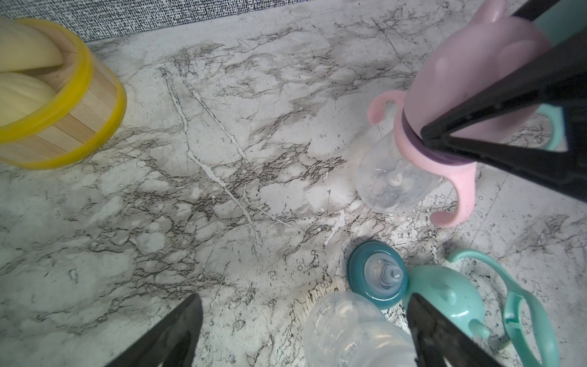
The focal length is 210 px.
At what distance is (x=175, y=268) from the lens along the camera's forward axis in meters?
0.220

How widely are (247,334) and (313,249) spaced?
4.08 inches

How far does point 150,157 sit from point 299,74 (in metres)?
0.236

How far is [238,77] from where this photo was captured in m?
0.308

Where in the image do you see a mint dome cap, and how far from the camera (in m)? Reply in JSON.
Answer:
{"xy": [445, 295], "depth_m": 0.184}

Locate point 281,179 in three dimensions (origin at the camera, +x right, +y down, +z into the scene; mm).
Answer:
(-24, -8, 260)

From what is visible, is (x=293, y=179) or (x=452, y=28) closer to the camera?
(x=293, y=179)

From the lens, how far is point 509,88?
0.078 meters

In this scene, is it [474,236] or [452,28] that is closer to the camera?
[474,236]

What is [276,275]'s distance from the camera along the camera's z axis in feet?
0.736

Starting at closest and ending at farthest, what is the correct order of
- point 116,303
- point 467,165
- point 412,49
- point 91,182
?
point 467,165, point 116,303, point 91,182, point 412,49

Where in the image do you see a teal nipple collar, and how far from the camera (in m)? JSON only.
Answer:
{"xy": [358, 272], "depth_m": 0.212}

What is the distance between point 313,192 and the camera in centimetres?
25.7

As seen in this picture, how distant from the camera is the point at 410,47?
0.352 meters

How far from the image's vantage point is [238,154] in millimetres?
268

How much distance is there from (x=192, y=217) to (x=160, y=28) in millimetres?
312

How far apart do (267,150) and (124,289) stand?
209mm

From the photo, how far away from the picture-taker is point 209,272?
0.221 metres

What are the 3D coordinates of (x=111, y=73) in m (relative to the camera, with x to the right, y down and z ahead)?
(-0.250, -0.139, 0.270)
